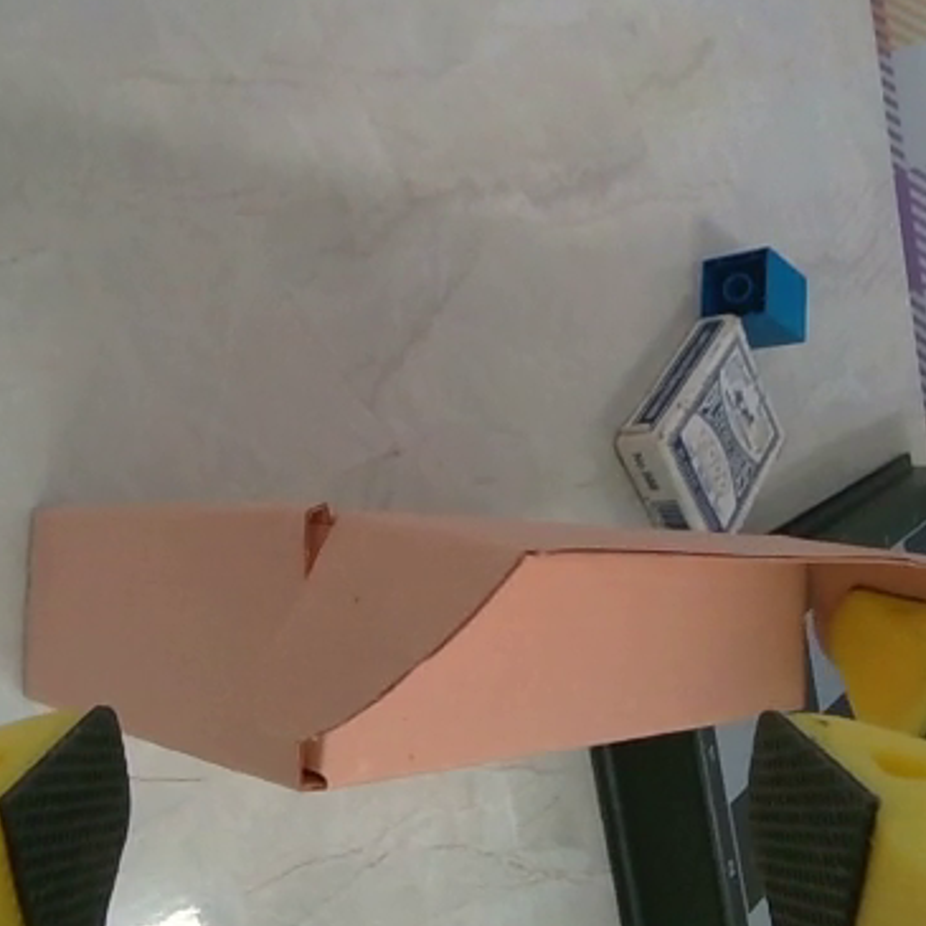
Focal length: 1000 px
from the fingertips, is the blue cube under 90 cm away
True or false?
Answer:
True.
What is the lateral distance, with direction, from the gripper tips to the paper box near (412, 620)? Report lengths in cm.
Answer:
Roughly 0.3 cm left.
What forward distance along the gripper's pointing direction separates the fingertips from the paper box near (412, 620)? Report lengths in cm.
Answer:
4.0 cm or so.
